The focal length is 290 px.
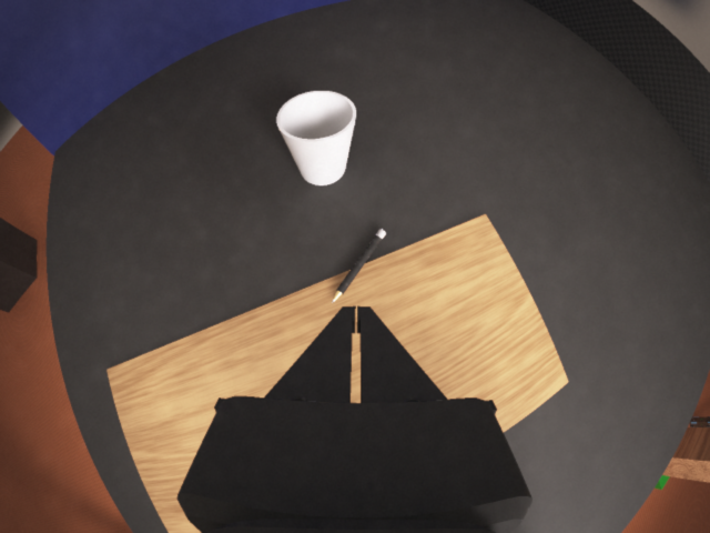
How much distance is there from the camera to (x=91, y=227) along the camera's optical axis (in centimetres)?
30.3

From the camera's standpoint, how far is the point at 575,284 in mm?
285

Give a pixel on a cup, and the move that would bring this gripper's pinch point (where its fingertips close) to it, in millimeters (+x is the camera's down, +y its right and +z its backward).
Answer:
(318, 123), offset (-186, -41, -124)

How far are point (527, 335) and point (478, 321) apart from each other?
6.2cm

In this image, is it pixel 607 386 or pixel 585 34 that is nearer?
pixel 607 386

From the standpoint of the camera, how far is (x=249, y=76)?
39.7 centimetres

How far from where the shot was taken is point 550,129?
0.372 m

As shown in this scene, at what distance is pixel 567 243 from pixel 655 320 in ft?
0.715

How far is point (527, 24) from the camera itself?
54.3cm

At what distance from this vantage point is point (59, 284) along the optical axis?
0.273 metres

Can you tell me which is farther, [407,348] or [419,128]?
[419,128]

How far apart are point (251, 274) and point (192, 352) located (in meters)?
0.103

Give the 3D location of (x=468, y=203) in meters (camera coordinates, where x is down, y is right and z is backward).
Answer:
(-0.073, 0.132, -0.315)

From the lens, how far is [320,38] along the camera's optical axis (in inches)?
17.29

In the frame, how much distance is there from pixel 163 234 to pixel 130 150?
0.683 feet

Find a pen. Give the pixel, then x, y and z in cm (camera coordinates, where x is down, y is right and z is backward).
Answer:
(358, 264), at (-0.2, 0.4, -27.9)

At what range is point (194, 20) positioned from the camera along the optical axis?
0.380m

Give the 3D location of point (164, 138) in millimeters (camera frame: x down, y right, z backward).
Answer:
(-198, -294, -353)

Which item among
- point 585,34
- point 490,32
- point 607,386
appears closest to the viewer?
point 607,386
